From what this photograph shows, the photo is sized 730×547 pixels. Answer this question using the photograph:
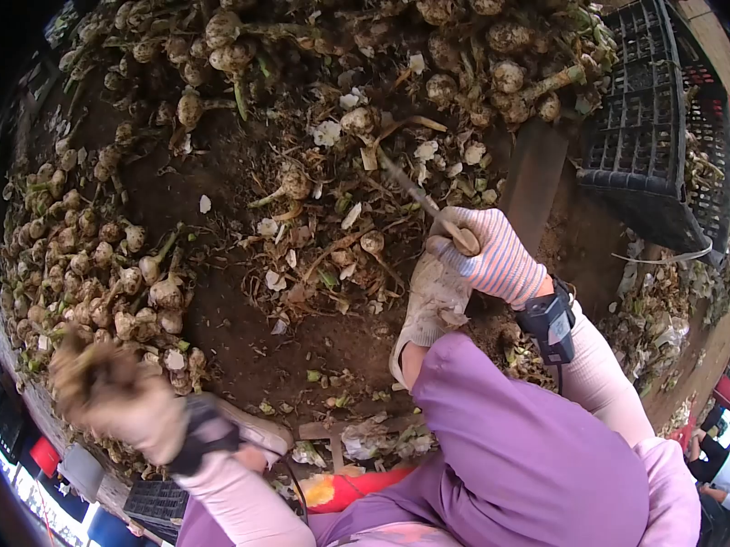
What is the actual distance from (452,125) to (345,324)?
34.6 cm

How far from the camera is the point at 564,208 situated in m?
0.38

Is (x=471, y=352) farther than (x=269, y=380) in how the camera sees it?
No

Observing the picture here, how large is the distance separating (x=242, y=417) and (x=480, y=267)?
0.52m

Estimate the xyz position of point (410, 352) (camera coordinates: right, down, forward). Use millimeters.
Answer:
(63, 110, 375)

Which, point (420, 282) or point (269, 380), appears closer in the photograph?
point (420, 282)

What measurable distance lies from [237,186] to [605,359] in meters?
0.53

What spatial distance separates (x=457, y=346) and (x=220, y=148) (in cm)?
42.8

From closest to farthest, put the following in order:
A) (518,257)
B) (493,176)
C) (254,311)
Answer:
(518,257)
(493,176)
(254,311)

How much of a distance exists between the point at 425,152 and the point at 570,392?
1.136ft

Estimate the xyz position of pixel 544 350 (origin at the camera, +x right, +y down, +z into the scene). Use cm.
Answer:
(15.6, 6.6, 20.2)

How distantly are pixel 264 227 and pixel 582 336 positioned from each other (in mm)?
428

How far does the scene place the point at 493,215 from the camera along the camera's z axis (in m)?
0.23

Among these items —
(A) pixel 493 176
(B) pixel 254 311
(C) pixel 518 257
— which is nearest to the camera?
(C) pixel 518 257

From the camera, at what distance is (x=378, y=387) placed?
0.48 meters

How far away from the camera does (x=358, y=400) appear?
49.3 cm

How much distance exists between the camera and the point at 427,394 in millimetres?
283

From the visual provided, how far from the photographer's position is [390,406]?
1.675ft

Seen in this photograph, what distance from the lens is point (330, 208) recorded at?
369mm

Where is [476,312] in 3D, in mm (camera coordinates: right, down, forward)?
(189, 65, 447)

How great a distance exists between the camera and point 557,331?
18.7 cm

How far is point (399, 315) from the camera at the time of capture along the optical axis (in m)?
0.44

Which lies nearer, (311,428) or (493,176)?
(493,176)
